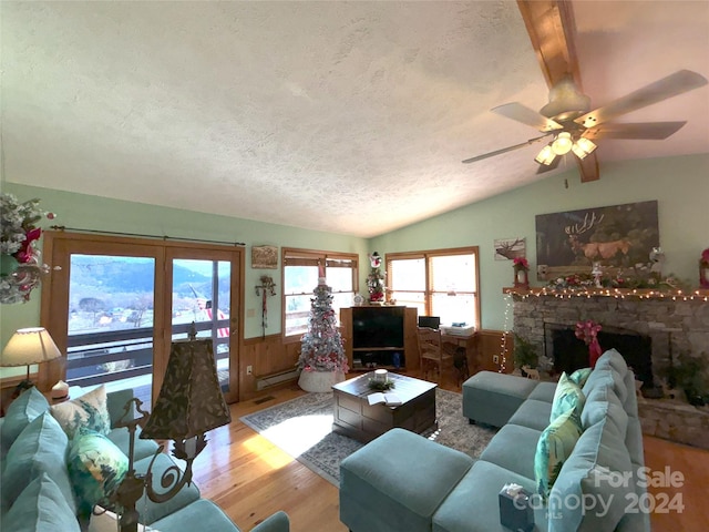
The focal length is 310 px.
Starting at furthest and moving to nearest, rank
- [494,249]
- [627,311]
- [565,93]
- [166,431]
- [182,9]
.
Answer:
[494,249], [627,311], [565,93], [182,9], [166,431]

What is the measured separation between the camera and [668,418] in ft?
10.5

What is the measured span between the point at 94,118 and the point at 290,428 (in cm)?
325

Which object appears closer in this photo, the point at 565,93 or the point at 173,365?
the point at 173,365

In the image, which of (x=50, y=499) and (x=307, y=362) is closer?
(x=50, y=499)

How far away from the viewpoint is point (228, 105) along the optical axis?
7.01 feet

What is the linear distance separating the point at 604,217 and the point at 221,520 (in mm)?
4945

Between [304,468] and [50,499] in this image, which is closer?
[50,499]

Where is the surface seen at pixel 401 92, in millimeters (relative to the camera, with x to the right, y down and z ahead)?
(342, -1260, 2225)

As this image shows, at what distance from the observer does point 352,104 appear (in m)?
2.29

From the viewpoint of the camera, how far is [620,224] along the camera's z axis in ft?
12.6

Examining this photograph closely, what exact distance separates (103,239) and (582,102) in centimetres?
424

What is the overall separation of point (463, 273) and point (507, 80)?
10.9 feet

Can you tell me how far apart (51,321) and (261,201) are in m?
2.35

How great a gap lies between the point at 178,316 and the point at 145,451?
1.87 meters

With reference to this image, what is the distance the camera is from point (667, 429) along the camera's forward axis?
320 centimetres

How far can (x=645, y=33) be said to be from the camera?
6.13 ft

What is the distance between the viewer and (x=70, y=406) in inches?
72.6

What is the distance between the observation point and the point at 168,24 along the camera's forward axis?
1519mm

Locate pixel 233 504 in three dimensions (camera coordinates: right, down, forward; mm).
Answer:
(-892, 1756, 2252)

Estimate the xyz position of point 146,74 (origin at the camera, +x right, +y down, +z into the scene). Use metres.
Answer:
(-1.22, -1.12, 1.79)

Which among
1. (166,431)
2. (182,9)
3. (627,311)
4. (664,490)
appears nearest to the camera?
(166,431)

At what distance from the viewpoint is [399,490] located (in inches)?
68.6
